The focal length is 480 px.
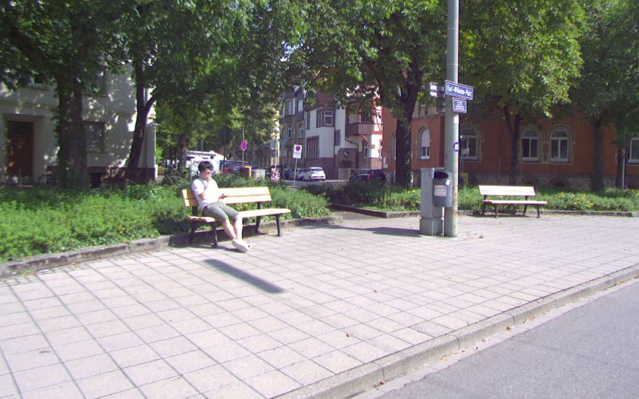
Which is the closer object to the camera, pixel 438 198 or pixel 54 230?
pixel 54 230

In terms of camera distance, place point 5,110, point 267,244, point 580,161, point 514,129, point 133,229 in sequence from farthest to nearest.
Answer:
point 580,161
point 514,129
point 5,110
point 267,244
point 133,229

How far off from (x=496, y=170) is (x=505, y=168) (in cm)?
102

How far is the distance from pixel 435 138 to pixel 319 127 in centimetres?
2654

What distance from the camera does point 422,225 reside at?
9964mm

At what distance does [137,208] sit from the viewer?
7.74 m

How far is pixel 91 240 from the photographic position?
6.47 metres

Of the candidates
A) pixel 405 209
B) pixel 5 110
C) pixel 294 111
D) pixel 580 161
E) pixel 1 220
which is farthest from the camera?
pixel 294 111

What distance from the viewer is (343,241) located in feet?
27.3

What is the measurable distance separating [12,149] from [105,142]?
444cm

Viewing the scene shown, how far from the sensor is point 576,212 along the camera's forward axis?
1513 cm

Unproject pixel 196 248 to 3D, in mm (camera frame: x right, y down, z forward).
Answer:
(-1818, 693, 7092)

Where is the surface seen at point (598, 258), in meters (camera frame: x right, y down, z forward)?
(4.60, 0.93, 8.07)

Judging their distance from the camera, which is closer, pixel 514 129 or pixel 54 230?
pixel 54 230

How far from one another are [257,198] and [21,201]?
147 inches

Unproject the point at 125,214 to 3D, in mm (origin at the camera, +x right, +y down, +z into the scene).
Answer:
(-2935, 215, 7232)

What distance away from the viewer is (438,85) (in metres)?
9.71

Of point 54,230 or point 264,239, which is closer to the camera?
point 54,230

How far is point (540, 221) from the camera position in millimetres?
12690

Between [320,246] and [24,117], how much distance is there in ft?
73.7

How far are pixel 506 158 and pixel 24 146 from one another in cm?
3071

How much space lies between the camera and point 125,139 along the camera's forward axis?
89.2 ft

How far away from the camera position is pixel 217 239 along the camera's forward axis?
24.3 feet
